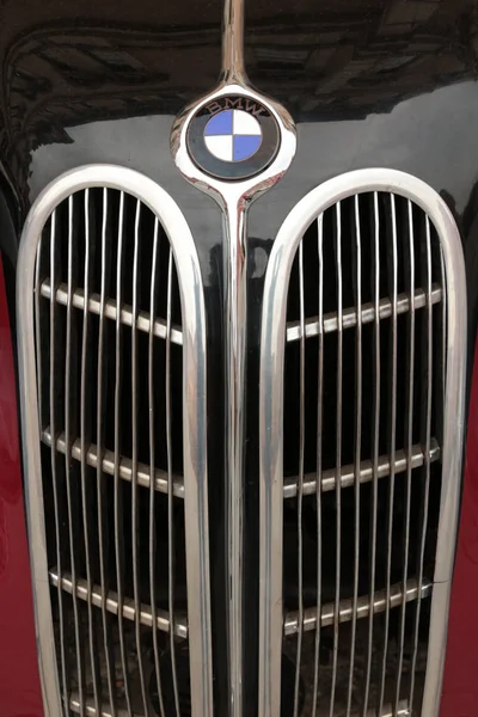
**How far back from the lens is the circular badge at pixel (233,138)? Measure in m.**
1.001 m

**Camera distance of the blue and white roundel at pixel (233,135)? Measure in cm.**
100.1 cm

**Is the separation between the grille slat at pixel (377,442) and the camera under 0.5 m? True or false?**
false

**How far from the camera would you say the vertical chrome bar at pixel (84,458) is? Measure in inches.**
41.7 in

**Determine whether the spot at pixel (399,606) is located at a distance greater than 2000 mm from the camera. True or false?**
false

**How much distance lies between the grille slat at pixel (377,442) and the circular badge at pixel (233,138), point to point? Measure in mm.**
266 mm

